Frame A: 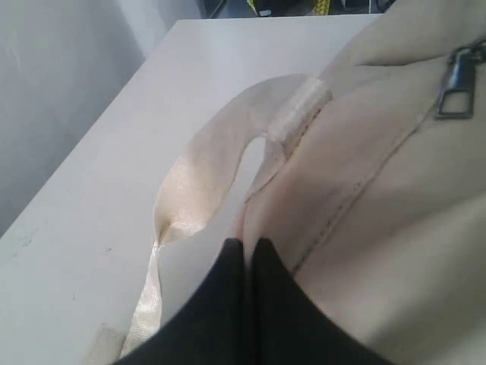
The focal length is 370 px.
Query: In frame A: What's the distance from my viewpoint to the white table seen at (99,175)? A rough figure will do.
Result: 42 cm
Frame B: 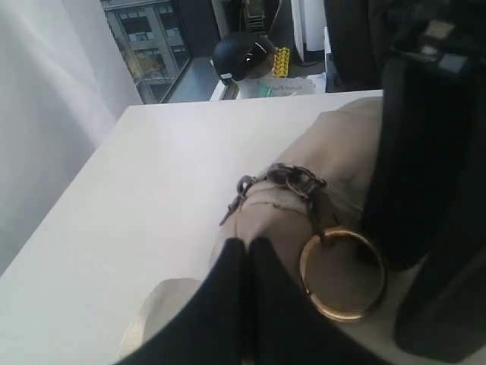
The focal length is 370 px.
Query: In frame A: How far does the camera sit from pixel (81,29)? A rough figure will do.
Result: 51 cm
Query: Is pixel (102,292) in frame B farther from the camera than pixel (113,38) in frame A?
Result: No
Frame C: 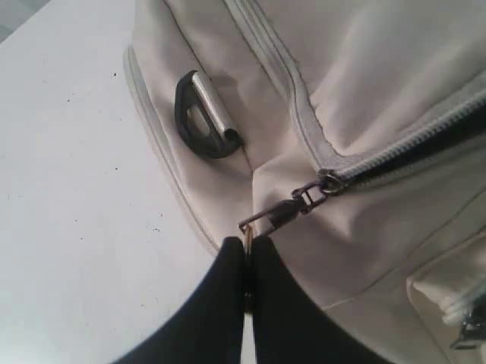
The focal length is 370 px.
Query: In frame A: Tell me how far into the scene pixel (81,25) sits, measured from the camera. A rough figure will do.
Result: 51 cm
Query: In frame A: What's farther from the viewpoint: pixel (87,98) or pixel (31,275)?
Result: Pixel (87,98)
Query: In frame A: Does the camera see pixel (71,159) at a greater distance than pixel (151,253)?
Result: Yes
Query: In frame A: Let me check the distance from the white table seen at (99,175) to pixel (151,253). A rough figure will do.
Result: 14 cm
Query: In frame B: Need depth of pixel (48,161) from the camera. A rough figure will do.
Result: 54 cm
